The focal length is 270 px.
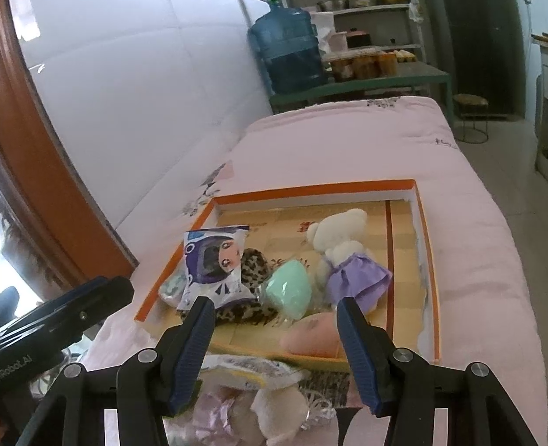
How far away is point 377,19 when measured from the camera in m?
1.659

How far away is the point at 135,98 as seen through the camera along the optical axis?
16.69 inches

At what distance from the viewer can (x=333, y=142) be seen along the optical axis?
1.747 ft

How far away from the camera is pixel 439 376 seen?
0.064 metres

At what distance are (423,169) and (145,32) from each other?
60.9 cm

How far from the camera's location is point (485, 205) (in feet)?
0.903

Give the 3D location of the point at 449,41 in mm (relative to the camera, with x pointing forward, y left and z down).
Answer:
(1316, -1262, -1331)

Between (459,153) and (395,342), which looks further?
(459,153)

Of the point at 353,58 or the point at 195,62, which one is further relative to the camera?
the point at 353,58

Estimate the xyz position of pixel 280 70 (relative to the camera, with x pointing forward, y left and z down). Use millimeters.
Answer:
(1089, -25, -690)

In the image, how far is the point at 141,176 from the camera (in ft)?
1.440

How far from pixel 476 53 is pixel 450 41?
22.8 cm

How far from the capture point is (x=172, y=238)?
16.93 inches

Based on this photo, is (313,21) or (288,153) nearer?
(288,153)

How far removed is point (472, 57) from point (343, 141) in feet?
6.119

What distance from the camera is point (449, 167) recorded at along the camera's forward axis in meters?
0.359

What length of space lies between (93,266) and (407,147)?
56.2 centimetres

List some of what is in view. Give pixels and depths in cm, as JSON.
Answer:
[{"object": "yellow-white packet", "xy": [248, 371], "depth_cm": 12.2}, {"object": "leopard-print cloth", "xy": [254, 265], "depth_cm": 29.0}, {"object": "purple dress", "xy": [357, 280], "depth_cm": 21.6}, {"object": "pink sponge", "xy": [311, 338], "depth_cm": 18.4}, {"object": "orange-rimmed cardboard tray", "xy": [313, 188], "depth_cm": 35.5}, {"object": "mint egg-shaped sponge", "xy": [289, 289], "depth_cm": 22.3}]
